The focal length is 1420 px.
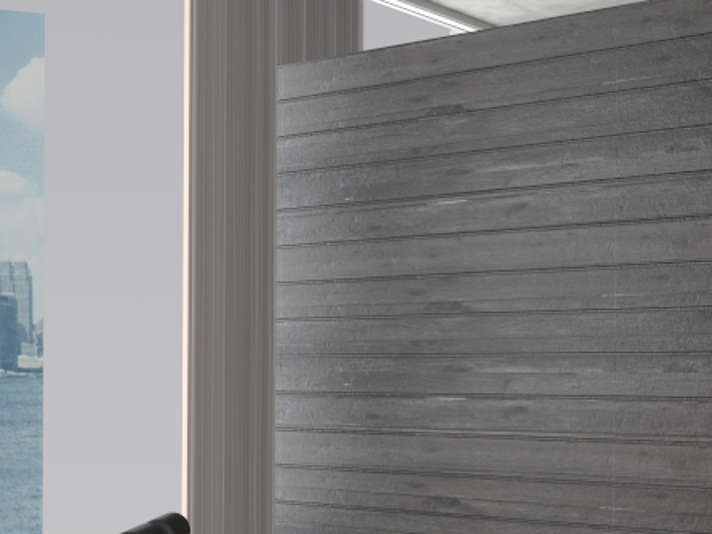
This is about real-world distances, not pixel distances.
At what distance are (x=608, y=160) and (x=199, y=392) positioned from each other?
1.84 m

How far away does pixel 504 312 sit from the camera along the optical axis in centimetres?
441

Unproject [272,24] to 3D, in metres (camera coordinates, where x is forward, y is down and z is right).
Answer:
(5.72, -0.96, -0.33)

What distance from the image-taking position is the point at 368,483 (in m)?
4.65

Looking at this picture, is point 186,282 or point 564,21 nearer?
point 564,21

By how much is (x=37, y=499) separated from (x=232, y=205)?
29.3 meters

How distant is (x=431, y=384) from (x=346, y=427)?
14.3 inches

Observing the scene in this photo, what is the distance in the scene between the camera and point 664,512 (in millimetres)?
4057

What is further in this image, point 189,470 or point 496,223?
point 189,470

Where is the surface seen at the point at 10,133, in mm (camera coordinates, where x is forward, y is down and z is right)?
(33732, -3198, -8256)

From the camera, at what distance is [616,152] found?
4227mm

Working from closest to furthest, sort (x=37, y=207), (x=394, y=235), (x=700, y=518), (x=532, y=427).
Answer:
(x=700, y=518) < (x=532, y=427) < (x=394, y=235) < (x=37, y=207)

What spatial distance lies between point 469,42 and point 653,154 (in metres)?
0.73

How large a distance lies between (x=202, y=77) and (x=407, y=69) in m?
1.01

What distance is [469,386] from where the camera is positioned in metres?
4.45

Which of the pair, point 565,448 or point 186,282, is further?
point 186,282

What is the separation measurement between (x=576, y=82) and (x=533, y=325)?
2.39ft

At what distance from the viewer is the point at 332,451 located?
4748 mm

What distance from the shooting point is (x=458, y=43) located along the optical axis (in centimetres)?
457

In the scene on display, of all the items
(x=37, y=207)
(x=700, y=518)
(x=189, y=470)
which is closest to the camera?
(x=700, y=518)

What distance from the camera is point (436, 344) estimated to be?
179 inches

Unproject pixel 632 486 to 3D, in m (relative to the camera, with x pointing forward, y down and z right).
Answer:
(4.12, 0.63, 0.79)

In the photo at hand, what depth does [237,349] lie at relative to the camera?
545cm
